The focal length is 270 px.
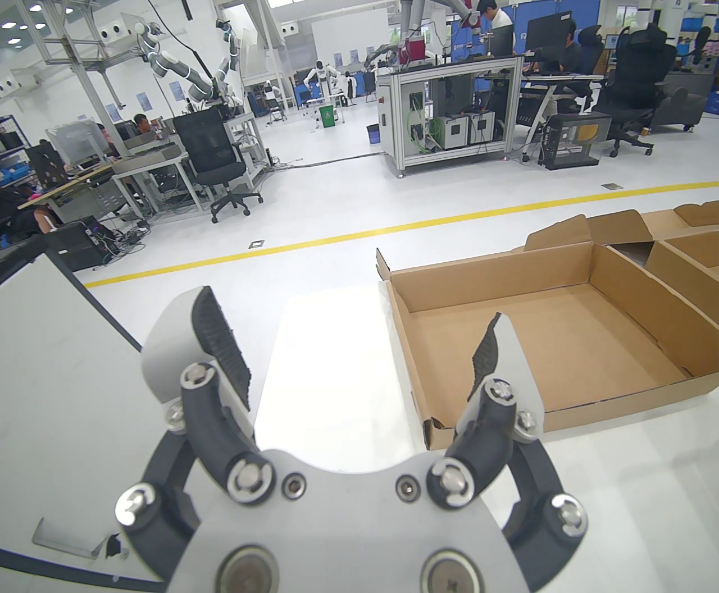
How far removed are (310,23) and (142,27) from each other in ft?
12.842

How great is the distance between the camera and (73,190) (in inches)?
110.20

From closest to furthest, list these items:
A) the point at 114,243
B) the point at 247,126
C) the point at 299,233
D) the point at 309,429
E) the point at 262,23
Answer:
the point at 309,429 → the point at 299,233 → the point at 114,243 → the point at 247,126 → the point at 262,23

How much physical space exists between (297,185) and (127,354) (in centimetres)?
324.3

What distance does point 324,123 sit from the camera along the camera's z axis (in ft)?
17.719

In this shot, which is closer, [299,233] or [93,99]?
[299,233]

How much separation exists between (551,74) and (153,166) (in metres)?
4.284

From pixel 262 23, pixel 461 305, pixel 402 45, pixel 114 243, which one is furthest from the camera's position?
pixel 262 23

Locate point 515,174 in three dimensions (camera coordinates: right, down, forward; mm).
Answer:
(1621, -1222, 2550)

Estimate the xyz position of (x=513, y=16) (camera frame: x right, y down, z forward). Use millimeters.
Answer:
(1769, -3066, 2594)

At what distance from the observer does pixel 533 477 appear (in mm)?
68

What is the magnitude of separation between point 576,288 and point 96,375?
814mm

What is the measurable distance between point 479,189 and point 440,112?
1.245 metres

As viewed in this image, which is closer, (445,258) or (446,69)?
(445,258)

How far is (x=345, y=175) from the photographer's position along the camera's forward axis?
3.279 meters

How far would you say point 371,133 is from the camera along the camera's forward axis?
4044mm

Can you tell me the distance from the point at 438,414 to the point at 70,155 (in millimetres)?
4427

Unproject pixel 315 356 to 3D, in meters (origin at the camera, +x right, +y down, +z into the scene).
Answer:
(-0.050, 0.084, 0.398)

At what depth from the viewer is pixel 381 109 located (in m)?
2.979

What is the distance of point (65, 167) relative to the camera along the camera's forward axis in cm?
282.6

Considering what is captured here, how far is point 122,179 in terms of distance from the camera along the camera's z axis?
3206mm

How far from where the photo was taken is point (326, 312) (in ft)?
1.534

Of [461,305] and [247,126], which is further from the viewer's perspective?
[247,126]
